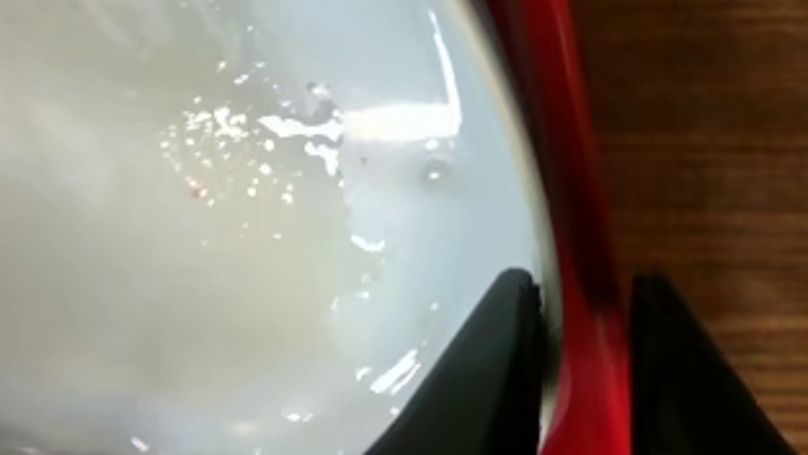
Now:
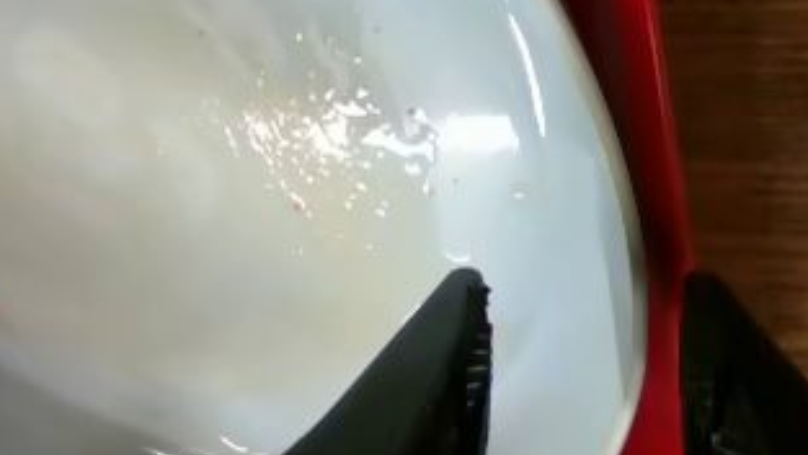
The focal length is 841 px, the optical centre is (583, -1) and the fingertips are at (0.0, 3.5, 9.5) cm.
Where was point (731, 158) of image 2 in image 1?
[659, 130]
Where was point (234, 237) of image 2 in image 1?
[133, 228]
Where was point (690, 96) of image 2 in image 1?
[612, 66]
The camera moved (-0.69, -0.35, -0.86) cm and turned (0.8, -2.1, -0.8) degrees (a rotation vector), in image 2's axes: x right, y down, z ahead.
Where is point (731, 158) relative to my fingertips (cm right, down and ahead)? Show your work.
In image 1: (659, 130)
Lens distortion: small
With the camera's turn undone = (659, 130) rotated by (-0.8, 2.1, 0.8) degrees = (688, 144)
Shift in x = 688 - 731 = -43 px
Pixels from centre = 688 - 583 = 105 px
Depth = (focal length * move right - pixels from centre * move ahead) / shift = (841 * (-0.69) - 105 * (-0.86)) / (-43) = (-580.29 - (-90.3)) / (-43) = -489.99 / (-43) = 11.4 cm
Right of the camera = (x - centre x) * depth / focal length = (731 - 583) * 11.4 / 841 = 2.0 cm
Down from the camera = (y - centre y) * depth / focal length = (158 - (-1)) * 11.4 / 841 = 2.2 cm
From the fingertips = (right, down, depth) - fingertips = (2.0, 2.2, 11.4) - (0.0, 3.5, 9.5) = (2.0, -1.3, 1.9) cm
Between the fingers? no
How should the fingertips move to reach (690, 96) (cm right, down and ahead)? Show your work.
In image 1: (612, 66)
Lens distortion: small
With the camera's turn undone = (612, 66) rotated by (-0.8, 2.1, 0.8) degrees = (642, 79)
Shift in x = 642 - 690 = -48 px
Pixels from centre = 642 - 583 = 59 px
Depth = (focal length * move right - pixels from centre * move ahead) / shift = (841 * (-0.69) - 59 * (-0.86)) / (-48) = (-580.29 - (-50.74)) / (-48) = -529.55 / (-48) = 11.0 cm
Right of the camera = (x - centre x) * depth / focal length = (690 - 583) * 11.0 / 841 = 1.4 cm
Down from the camera = (y - centre y) * depth / focal length = (96 - (-1)) * 11.0 / 841 = 1.3 cm
From the fingertips = (right, down, depth) - fingertips = (1.4, 1.3, 11.0) - (0.0, 3.5, 9.5) = (1.4, -2.2, 1.5) cm
Between the fingers? no
